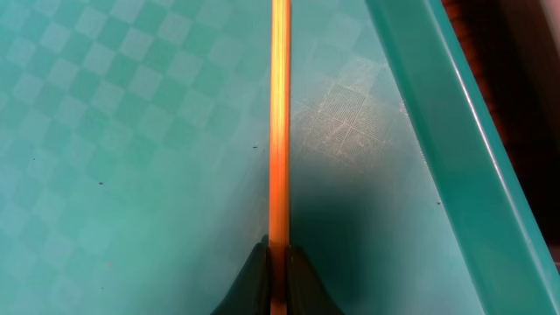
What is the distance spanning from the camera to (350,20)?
0.11m

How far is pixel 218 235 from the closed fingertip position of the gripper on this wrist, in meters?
0.03

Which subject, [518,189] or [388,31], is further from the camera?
[388,31]

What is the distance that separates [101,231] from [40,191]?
0.03 metres

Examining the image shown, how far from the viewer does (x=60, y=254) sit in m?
0.12

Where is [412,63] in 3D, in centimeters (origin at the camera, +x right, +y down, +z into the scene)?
(4.6, -3.2, 9.6)

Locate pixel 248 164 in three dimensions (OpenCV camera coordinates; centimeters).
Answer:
(-1.1, 0.3, 10.7)

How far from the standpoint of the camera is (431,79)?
0.302ft

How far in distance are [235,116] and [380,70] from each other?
2.22 inches

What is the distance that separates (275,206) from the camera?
10.2 cm

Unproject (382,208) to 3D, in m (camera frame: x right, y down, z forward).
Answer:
(0.037, 0.018, 0.098)

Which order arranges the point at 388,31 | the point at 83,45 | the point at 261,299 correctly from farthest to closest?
the point at 83,45, the point at 388,31, the point at 261,299

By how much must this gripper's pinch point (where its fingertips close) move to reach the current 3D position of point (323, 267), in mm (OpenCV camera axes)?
(16, 4, 4)

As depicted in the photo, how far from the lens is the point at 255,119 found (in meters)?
0.11

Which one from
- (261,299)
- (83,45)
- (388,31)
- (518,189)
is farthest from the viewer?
(83,45)

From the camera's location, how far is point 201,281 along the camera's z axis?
10.6cm

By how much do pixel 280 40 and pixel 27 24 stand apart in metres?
0.12

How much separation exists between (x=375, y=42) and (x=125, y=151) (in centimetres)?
10.8

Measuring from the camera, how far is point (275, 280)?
96mm

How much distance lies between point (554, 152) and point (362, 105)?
0.196ft

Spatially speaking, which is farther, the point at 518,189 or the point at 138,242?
the point at 138,242

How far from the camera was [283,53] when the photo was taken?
0.352 feet

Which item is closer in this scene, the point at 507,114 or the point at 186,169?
the point at 507,114

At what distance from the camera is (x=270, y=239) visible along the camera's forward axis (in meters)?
0.10

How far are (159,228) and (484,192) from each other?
113 millimetres

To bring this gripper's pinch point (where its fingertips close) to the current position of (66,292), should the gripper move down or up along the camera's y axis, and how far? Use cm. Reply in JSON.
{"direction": "down", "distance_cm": 2.0}

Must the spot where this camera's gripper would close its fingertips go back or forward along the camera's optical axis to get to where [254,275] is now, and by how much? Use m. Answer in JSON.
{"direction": "back", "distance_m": 0.025}
